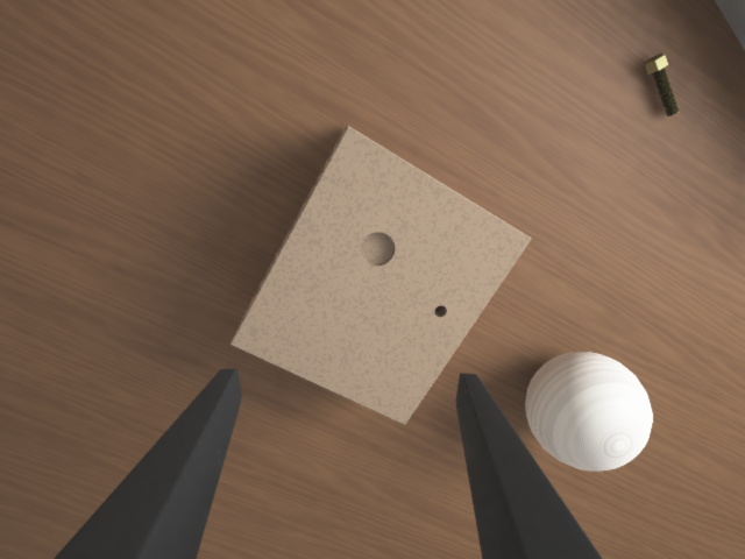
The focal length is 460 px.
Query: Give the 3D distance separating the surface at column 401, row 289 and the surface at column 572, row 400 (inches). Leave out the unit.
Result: 4.4
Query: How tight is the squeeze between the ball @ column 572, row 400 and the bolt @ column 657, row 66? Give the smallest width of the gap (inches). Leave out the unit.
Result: 5.4
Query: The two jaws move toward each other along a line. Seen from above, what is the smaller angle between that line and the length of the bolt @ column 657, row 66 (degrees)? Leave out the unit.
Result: 58
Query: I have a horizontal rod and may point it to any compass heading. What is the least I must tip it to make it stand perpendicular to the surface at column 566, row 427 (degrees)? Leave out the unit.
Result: 41
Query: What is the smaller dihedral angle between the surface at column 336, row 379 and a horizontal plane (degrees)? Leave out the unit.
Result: 0
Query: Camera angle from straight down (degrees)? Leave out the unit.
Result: 18
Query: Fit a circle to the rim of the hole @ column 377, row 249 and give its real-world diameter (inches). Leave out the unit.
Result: 0.6
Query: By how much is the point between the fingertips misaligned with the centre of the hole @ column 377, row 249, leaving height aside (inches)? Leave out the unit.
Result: 0.9
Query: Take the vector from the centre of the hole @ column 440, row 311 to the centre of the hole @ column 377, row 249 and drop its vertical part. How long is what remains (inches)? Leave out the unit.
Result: 1.7
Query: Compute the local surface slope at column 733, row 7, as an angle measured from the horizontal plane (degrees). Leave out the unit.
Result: 90
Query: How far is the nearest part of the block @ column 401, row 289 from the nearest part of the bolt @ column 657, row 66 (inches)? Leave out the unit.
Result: 4.1
